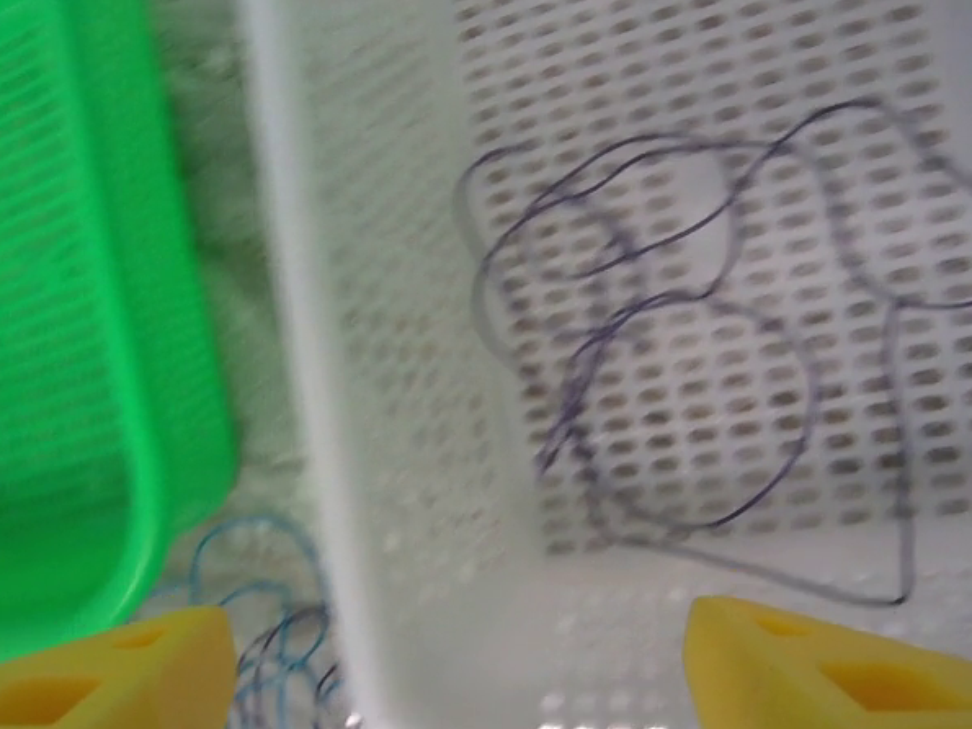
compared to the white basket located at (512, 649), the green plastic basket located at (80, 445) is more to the left in this shot.
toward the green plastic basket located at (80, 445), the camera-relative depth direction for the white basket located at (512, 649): farther
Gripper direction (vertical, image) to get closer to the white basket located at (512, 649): down.
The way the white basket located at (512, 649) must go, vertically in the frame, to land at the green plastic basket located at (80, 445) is up.
